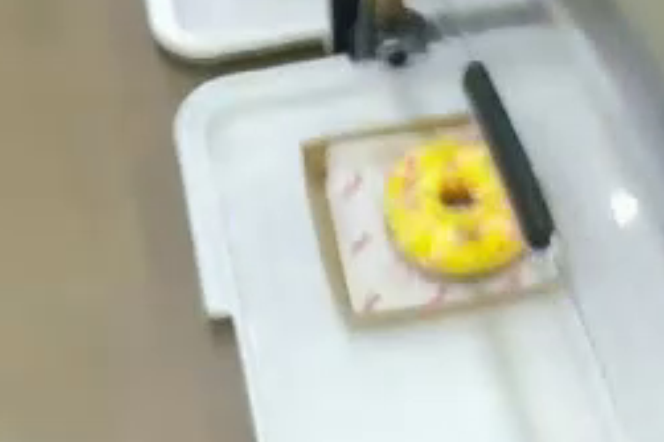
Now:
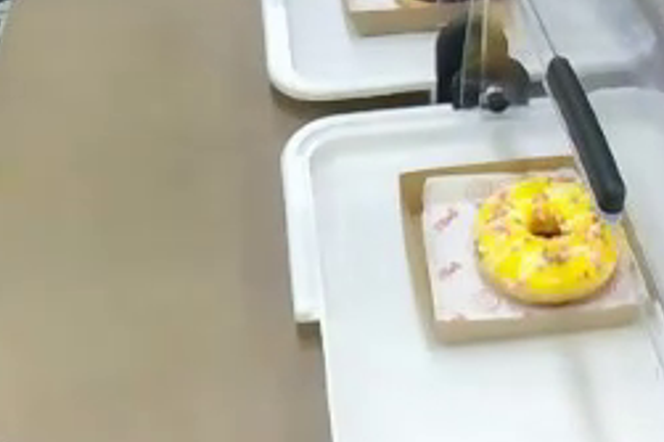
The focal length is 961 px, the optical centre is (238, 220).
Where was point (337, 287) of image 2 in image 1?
[247, 275]
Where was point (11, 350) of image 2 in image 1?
out of view
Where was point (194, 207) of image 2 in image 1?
[87, 188]
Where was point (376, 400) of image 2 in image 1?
[297, 395]
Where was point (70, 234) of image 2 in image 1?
out of view
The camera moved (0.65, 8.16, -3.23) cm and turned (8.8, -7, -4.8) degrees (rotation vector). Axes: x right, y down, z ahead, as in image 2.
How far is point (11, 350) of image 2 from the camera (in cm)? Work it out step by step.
In image 1: out of view, so can't triangulate
Estimated depth ≈ 61.2 cm
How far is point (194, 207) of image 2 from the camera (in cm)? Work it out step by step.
In image 1: (87, 188)
Lens distortion: small
Corrected for the turn = (87, 188) rotated by (-8.8, 7, 4.8) degrees = (202, 328)
Shift in y = 328 − 207 = 121 px
Pixels from centre = 328 − 220 = 108 px
Depth = (focal length × move down − pixels from centre × move ahead) ÷ shift = (961 × 8.16 − 108 × (-3.23)) ÷ 121 = (7841.76 − (-348.84)) ÷ 121 = 8190.6 ÷ 121 = 67.7 cm
